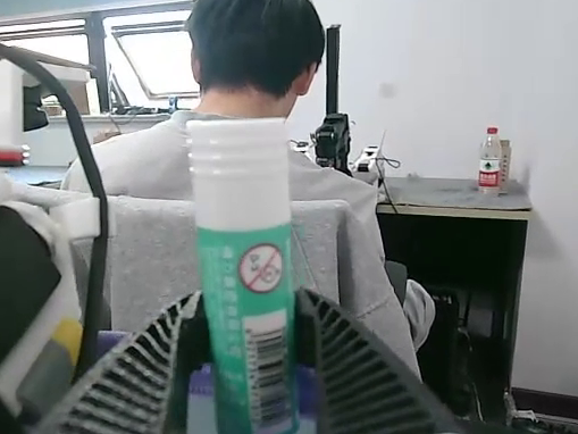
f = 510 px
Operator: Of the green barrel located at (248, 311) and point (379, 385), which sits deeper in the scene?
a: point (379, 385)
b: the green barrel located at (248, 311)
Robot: b
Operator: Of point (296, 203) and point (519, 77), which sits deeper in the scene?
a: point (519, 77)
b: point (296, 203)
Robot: a
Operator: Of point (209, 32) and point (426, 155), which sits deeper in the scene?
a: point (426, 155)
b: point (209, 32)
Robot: a
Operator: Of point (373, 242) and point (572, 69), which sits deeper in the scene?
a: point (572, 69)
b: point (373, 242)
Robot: a
